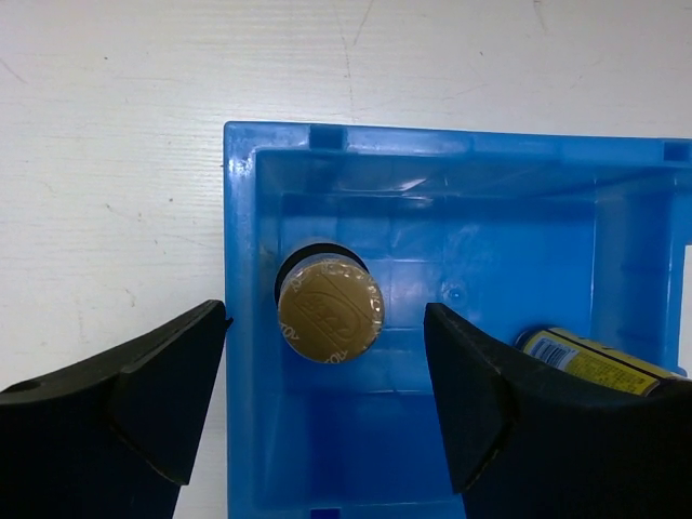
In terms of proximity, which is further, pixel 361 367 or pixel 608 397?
pixel 361 367

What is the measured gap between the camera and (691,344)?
28.7cm

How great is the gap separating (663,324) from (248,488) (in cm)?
23.0

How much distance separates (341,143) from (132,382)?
0.340ft

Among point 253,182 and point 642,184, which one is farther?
point 642,184

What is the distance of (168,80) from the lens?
0.824ft

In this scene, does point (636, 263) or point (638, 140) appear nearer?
point (638, 140)

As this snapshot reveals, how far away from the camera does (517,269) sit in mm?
272

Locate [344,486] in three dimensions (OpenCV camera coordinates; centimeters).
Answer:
(0.3, 9.0, 17.2)

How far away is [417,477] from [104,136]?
0.820ft

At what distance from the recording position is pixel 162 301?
0.258 m

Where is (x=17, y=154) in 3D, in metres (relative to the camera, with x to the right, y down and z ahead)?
(-0.188, -0.064, 0.246)

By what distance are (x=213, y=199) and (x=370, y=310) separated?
165mm

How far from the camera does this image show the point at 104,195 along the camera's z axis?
25.1 cm

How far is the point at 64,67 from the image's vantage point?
9.69 inches

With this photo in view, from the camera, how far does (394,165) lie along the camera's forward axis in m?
0.175

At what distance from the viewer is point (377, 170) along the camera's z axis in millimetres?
187

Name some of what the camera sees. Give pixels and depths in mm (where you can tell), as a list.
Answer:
- upright gold-capped bottle [330, 314]: 126 mm
- blue bin [433, 174]
